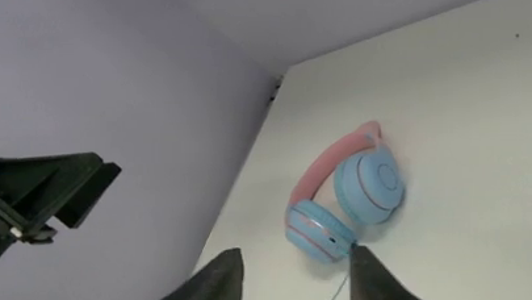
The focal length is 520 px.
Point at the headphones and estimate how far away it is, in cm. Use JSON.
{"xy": [351, 199], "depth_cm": 58.6}
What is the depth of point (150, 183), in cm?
90.5
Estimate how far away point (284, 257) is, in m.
0.719
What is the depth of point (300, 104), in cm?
91.6
